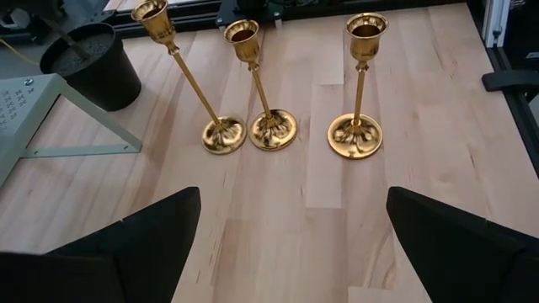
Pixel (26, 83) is 153 mm above the table.
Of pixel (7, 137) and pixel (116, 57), pixel (116, 57) is lower.
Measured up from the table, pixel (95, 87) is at 64 mm.
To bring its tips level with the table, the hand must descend 201 mm.
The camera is 304 mm above the table.
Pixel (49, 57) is 93 mm above the table.
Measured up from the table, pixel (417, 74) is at 0 mm.
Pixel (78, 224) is 0 mm above the table.
